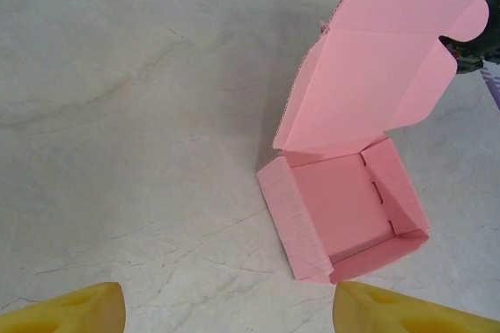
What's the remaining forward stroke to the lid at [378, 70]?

Around 8.8in to go.

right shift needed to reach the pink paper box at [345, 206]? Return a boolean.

true

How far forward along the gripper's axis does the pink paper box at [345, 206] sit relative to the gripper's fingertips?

9.1in in the pointing direction.

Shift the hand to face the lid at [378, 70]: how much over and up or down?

Go 5.0in to the right and 0.9in up.

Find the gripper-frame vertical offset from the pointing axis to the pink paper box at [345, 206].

Shift 4.5in down.

